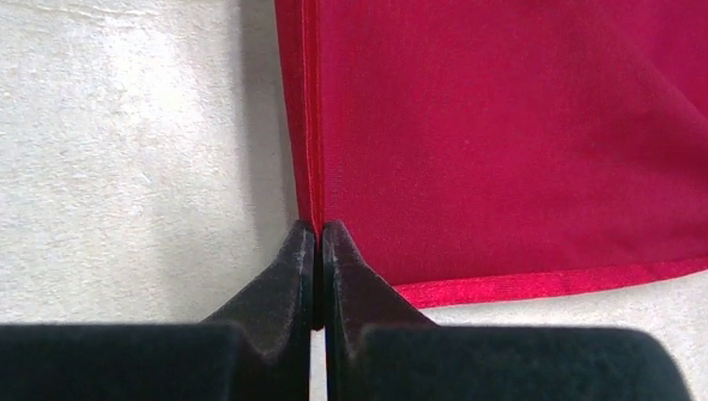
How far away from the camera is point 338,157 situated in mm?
162

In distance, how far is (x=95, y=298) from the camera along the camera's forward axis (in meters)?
0.135

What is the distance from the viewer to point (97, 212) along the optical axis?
0.447 feet

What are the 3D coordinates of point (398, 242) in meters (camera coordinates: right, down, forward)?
(0.014, 0.013, 0.169)

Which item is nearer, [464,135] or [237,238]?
[237,238]

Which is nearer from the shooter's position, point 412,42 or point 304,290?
point 304,290

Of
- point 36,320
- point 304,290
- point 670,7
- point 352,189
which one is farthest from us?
point 670,7

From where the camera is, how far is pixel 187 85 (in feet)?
0.482

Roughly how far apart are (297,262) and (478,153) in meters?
0.097

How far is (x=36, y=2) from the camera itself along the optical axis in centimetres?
13.2

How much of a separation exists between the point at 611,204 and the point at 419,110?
8.6 centimetres

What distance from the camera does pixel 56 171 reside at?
133mm

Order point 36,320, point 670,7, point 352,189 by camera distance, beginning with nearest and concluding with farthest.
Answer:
point 36,320 < point 352,189 < point 670,7

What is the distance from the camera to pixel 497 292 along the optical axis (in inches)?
7.15

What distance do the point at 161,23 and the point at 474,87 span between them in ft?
0.348

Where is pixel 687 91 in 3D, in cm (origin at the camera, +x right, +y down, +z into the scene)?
(13.6, -4.5, 21.8)

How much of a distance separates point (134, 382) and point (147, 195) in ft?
0.389

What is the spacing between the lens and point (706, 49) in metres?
0.225

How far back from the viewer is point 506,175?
0.186 m

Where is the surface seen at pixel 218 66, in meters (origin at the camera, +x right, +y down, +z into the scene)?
(-0.040, -0.040, 0.151)

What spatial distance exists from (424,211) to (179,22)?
0.316ft

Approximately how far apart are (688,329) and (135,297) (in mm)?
209

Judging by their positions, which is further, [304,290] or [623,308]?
[623,308]
